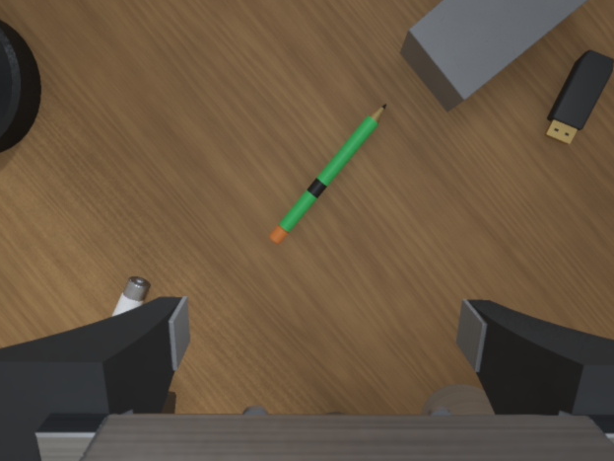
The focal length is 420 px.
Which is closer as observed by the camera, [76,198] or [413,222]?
[413,222]

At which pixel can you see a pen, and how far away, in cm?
(326, 176), 24.9 cm

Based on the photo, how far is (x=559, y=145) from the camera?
24.1 centimetres

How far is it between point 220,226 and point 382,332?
0.123 metres

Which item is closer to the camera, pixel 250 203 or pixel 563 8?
pixel 563 8

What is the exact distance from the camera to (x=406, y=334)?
264 mm

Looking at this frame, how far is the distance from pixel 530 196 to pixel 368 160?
0.319ft

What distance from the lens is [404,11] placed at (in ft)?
0.790

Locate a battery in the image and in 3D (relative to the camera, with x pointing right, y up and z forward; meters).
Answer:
[132, 294], at (-0.110, -0.041, 0.265)

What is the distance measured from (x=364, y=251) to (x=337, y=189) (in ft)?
0.137

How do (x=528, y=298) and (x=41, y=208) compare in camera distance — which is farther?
(x=41, y=208)

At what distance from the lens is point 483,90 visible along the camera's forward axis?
24.1cm

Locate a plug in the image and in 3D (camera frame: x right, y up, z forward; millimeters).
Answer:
(579, 96), at (148, 73, 228)

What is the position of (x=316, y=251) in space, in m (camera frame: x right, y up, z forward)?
(0.006, -0.013, 0.263)

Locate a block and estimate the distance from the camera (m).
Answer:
(479, 38), 0.202 m

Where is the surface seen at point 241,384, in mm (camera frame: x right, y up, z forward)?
(-43, -103, 280)

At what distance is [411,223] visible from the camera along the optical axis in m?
0.255

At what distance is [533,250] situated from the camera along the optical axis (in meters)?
0.249

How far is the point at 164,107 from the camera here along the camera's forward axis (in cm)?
26.3

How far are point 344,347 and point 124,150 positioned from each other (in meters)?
0.190

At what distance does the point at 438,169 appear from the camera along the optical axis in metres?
0.249
